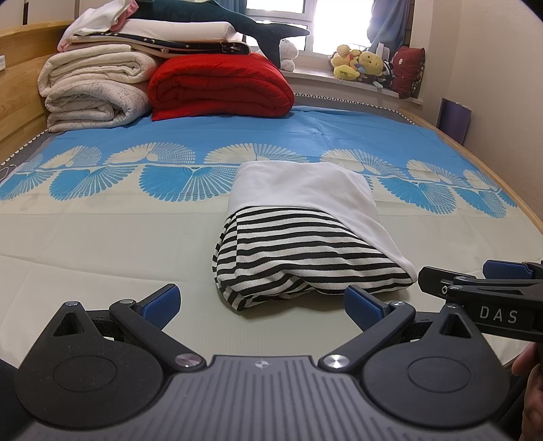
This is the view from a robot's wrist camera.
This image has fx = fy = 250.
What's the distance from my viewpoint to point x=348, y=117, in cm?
105.5 cm
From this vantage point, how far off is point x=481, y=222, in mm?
508 mm
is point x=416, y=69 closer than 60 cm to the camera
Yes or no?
No
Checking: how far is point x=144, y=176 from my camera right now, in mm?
545 mm
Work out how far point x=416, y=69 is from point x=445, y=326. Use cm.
174.6 cm
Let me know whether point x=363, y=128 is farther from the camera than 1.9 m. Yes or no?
No
